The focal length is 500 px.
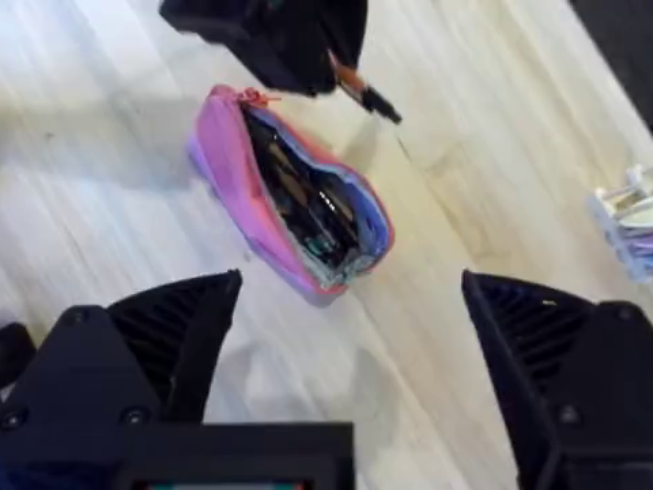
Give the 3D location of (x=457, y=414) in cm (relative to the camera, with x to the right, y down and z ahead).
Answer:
(13.7, 17.6, 51.5)

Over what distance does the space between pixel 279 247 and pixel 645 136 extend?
0.510 m

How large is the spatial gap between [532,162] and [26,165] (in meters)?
0.538

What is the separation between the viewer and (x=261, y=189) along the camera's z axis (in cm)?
42.5

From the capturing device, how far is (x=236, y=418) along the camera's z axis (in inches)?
18.71

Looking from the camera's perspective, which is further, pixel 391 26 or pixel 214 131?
pixel 391 26

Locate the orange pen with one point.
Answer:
(358,86)

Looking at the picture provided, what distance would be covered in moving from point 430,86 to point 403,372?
1.068 feet

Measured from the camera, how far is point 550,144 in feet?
1.948

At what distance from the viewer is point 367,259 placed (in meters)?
0.477

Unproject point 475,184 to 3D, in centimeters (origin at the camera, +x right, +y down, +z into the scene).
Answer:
(17.2, -7.0, 56.5)

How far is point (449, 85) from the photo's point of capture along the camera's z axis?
0.580 metres

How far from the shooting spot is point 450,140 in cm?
56.8

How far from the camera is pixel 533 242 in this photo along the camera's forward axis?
22.32 inches

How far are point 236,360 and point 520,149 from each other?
0.403 meters

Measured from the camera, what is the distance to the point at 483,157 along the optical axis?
1.880ft

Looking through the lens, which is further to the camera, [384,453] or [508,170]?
[508,170]

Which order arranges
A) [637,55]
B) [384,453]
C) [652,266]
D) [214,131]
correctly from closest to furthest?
[214,131], [384,453], [652,266], [637,55]
